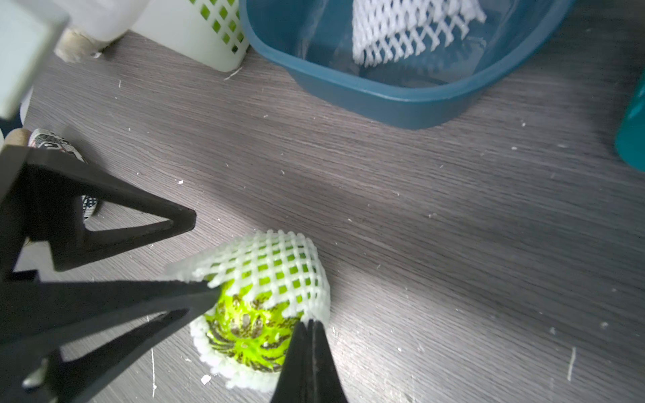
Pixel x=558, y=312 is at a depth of 12.1 cm.
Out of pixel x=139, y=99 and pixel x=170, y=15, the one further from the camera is pixel x=139, y=99.
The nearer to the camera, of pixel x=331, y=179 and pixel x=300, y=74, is pixel x=300, y=74.
